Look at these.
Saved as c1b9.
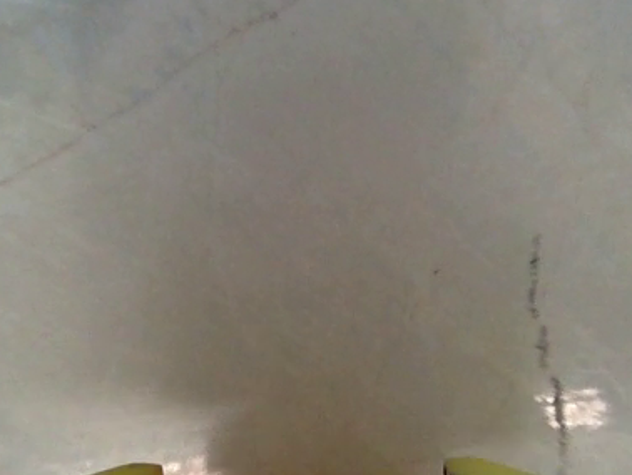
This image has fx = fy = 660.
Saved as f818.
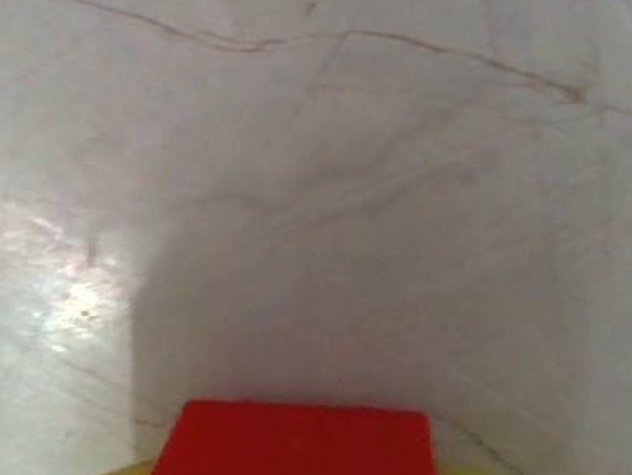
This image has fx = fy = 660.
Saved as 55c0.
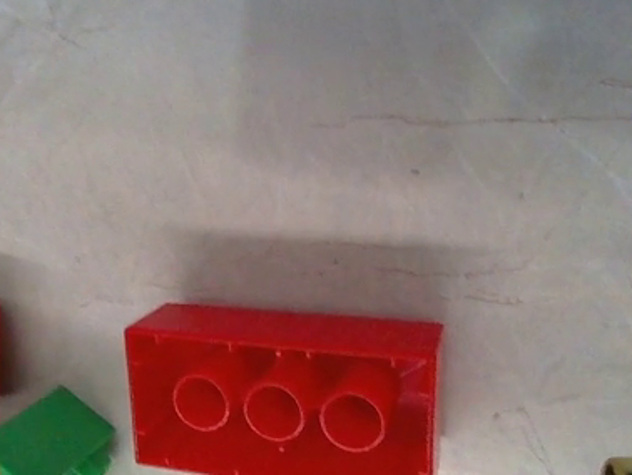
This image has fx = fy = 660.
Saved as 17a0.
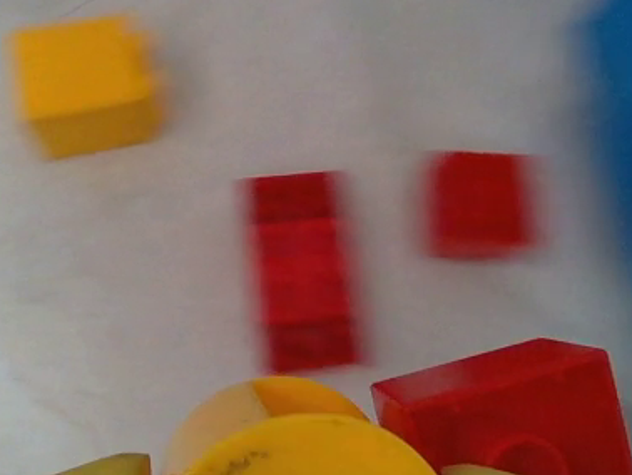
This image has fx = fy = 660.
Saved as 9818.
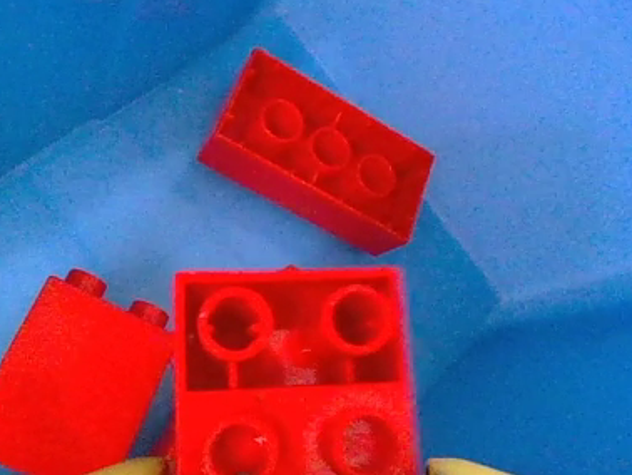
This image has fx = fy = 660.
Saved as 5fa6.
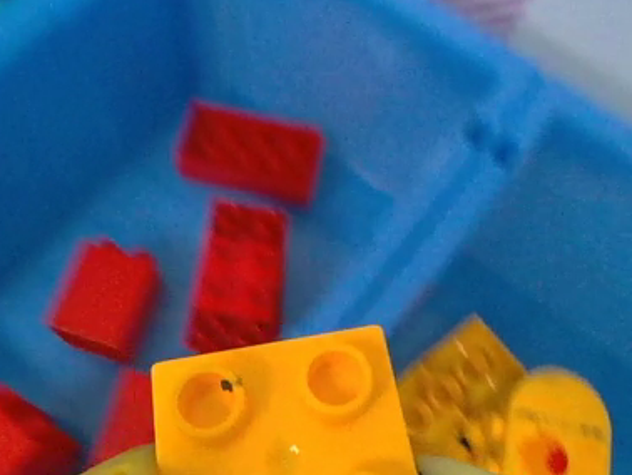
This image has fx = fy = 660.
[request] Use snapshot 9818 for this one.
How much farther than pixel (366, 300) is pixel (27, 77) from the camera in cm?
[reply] 4.2
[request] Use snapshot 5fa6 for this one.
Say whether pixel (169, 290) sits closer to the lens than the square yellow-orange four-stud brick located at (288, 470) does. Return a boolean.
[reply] False
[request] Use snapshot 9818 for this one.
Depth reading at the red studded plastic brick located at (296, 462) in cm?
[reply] 8.1
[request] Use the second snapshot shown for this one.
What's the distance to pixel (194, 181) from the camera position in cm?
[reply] 8.1
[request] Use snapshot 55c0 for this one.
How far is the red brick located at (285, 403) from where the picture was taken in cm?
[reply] 13.1
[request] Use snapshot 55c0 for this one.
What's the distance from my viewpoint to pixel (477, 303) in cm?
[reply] 13.7
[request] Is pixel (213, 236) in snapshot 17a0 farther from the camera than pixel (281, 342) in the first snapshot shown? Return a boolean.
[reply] True
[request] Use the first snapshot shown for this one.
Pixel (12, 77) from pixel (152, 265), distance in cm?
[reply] 3.4
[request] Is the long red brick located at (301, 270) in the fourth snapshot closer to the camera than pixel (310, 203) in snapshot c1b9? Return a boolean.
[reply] False
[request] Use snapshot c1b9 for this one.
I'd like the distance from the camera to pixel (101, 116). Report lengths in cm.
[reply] 9.4
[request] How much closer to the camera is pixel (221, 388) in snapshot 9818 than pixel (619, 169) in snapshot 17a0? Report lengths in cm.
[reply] 14.2
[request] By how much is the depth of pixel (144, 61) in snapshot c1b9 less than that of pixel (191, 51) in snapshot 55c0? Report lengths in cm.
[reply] 5.1
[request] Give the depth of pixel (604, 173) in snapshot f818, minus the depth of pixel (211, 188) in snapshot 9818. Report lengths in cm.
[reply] -11.4
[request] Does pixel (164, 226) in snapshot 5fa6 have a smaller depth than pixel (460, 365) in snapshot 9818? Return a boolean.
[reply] False
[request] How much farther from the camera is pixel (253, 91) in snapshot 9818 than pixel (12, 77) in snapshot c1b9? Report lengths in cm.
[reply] 9.3
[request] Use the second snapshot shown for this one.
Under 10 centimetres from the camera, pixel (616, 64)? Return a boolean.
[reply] True
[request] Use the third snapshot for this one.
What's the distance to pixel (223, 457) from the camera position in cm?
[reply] 13.6
